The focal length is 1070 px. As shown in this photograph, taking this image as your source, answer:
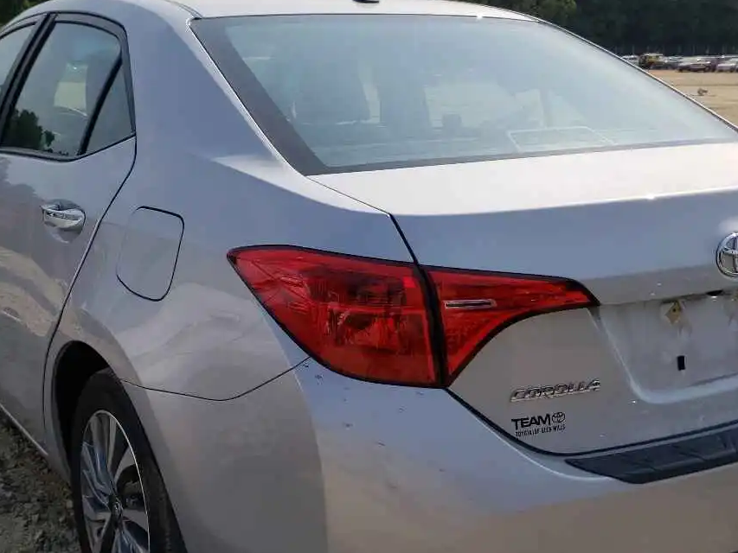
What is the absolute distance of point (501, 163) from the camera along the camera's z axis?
241 cm

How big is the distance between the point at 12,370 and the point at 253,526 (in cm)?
151

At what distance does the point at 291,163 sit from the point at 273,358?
0.47 meters

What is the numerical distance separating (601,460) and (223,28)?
1.56 meters

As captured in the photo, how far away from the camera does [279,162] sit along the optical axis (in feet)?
7.65

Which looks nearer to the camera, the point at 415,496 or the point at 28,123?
the point at 415,496

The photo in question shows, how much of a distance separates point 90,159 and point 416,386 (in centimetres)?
135

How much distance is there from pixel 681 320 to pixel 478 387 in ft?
1.60

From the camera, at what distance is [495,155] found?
2.49 m

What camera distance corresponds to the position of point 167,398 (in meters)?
2.34

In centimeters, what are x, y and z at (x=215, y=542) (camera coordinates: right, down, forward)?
(-33, 58, 230)

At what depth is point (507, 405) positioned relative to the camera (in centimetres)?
203

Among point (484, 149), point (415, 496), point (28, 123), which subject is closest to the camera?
point (415, 496)

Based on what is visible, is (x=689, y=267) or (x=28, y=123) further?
(x=28, y=123)

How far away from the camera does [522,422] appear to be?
2.05 meters

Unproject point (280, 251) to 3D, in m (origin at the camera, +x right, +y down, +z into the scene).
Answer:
(-0.17, -0.05, 2.11)

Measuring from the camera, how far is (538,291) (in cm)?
202

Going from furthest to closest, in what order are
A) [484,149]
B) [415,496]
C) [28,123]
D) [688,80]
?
[688,80]
[28,123]
[484,149]
[415,496]

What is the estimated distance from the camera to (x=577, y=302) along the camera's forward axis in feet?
6.74

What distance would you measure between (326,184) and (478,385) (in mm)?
536

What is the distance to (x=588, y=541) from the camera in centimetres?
205

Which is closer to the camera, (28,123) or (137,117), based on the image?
(137,117)

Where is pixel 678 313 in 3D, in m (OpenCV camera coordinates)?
(0.63, 0.08, 2.20)
